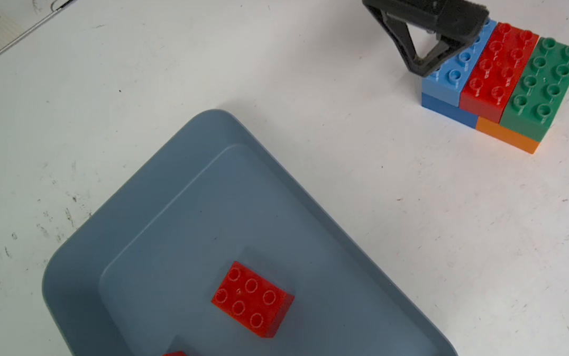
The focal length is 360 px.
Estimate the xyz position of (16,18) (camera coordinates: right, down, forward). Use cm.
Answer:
(-31.1, -17.7, 52.8)

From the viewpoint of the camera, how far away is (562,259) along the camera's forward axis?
0.21 m

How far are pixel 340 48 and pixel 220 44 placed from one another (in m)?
0.13

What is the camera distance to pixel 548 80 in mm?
215

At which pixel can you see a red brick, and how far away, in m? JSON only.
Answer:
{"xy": [252, 299], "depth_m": 0.260}

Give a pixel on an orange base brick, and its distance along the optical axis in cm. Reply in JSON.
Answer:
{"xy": [509, 135], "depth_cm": 23.7}

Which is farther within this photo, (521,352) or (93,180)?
(93,180)

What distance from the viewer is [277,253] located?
0.29m

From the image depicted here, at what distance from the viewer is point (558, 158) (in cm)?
23.0

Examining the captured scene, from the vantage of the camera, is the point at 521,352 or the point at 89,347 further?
the point at 89,347

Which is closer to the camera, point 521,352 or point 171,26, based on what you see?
point 521,352

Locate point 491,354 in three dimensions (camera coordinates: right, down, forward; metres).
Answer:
(0.136, 0.109, 0.206)

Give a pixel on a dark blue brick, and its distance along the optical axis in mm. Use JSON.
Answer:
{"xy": [445, 106], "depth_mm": 263}

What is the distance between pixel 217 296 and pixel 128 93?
23.9cm

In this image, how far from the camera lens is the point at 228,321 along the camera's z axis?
0.28 meters

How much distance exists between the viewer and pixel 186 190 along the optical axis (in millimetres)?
340

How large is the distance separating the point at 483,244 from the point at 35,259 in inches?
15.31

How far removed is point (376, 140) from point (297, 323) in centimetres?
15.0

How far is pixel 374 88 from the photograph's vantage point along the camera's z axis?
30.8 cm

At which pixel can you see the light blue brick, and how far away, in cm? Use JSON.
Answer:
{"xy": [456, 70], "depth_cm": 23.8}

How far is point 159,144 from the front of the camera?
373 mm
